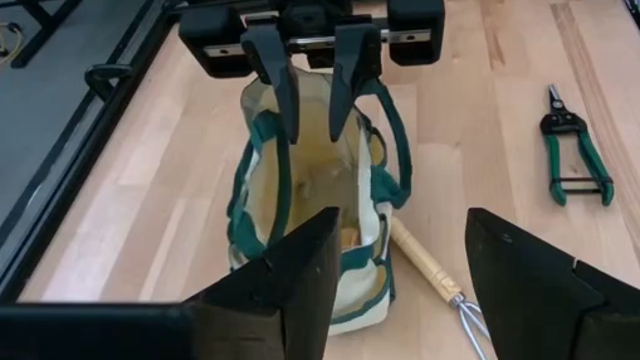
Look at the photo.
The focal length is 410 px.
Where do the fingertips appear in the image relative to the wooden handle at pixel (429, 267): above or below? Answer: Above.
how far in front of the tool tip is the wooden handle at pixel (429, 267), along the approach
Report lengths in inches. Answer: Approximately 9 inches.
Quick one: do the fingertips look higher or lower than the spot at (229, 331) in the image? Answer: Higher.
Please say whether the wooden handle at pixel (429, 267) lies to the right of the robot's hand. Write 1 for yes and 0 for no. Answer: 1
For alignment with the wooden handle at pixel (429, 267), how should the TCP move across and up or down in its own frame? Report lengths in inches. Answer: Right: 2 inches, down: 7 inches.
